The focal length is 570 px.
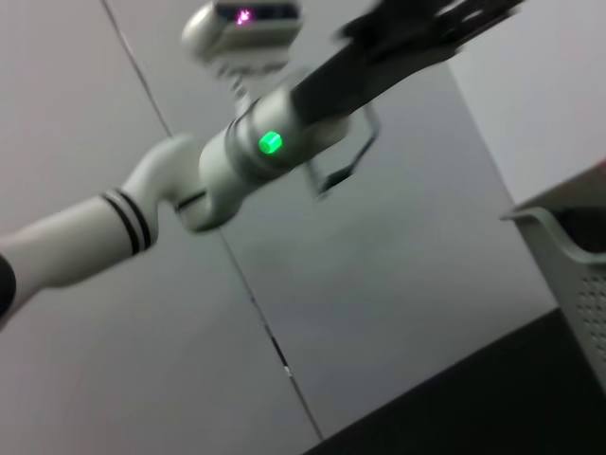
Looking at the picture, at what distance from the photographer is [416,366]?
2.506 feet

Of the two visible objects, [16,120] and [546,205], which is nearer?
[546,205]

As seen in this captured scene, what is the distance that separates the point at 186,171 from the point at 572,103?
0.490 metres

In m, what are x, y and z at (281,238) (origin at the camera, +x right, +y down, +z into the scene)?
(-0.036, 0.012, 0.741)

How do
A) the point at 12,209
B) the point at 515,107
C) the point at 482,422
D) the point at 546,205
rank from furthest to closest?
the point at 515,107
the point at 12,209
the point at 482,422
the point at 546,205

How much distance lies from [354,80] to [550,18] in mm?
425

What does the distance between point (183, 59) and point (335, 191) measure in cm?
25.9

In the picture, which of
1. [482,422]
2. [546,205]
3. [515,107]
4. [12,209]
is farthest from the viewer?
[515,107]

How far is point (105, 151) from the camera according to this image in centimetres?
69.8

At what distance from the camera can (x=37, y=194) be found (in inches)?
26.61

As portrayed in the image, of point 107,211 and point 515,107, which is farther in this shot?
point 515,107

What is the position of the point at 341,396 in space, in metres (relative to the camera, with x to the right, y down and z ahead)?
(0.041, 0.213, 0.732)

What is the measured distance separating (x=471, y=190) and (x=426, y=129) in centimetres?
11.0

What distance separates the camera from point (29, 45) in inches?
27.15

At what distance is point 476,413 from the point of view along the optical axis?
1.984ft

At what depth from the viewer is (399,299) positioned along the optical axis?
775 mm

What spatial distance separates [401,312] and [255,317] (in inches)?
7.87

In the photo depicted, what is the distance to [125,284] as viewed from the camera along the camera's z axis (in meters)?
0.684

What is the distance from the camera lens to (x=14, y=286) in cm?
40.4

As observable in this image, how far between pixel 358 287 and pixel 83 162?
37.7 centimetres

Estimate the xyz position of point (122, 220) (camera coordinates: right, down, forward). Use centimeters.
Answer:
(-14.8, -0.7, 45.6)

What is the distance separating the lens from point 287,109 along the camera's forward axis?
0.412 meters

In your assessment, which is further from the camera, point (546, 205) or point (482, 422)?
point (482, 422)
